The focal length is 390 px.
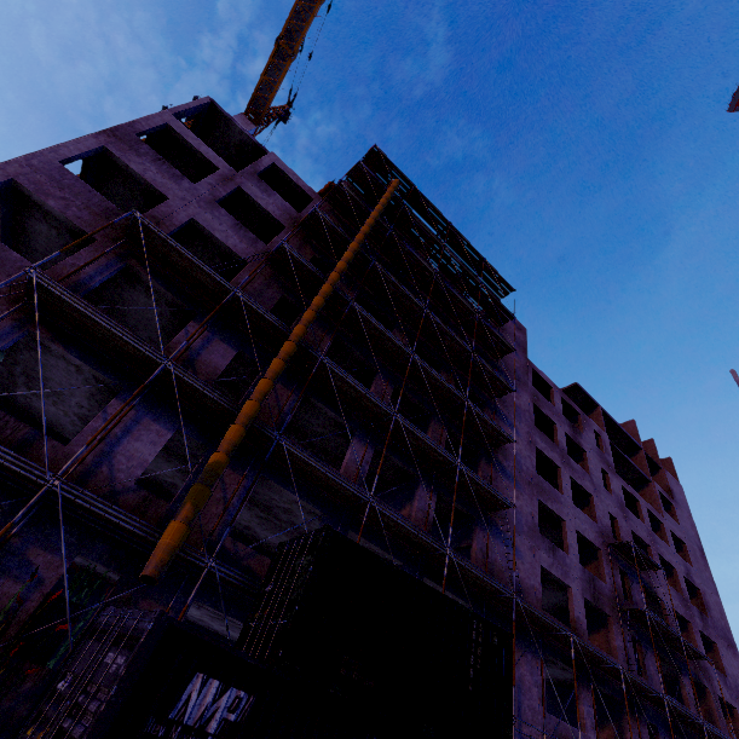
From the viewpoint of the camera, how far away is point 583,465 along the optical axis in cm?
3116

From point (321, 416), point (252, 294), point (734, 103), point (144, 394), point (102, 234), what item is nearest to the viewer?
point (144, 394)

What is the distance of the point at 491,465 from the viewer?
21.8 metres

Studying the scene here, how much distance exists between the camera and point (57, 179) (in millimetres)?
13600

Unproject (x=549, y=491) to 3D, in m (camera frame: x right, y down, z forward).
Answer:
(11.64, 7.88, 24.90)

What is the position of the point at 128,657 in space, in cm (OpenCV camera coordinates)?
(-336, 403, 543)

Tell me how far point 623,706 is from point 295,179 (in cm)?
3377

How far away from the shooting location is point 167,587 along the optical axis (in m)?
10.4

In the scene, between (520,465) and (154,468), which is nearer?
(154,468)

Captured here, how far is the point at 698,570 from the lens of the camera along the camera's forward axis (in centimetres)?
3498

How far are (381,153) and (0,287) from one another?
25.1 metres

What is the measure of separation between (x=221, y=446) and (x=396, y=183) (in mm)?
21673

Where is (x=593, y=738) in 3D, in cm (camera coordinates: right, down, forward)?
(1021, 1680, 1759)

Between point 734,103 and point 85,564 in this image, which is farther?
point 734,103

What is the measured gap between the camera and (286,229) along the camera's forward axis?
66.2 feet

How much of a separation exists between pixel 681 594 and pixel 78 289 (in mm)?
43837

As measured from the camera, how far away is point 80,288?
1244 cm

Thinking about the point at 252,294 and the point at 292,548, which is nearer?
the point at 292,548

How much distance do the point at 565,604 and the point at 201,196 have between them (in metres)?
31.1

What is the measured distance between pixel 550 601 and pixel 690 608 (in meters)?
14.9

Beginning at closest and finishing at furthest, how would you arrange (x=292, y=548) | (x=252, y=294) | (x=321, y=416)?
1. (x=292, y=548)
2. (x=252, y=294)
3. (x=321, y=416)

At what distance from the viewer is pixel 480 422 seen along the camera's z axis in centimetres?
2138

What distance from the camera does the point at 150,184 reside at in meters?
16.1
